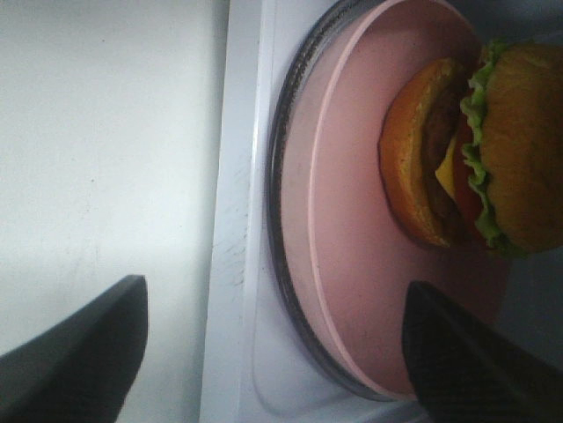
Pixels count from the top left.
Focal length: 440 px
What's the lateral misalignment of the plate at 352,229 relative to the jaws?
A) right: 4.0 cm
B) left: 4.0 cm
A
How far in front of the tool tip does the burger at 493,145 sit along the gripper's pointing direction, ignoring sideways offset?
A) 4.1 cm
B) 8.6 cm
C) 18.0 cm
B
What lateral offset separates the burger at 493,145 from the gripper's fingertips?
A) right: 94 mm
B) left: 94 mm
A
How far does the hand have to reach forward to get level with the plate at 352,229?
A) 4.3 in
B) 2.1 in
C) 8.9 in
A
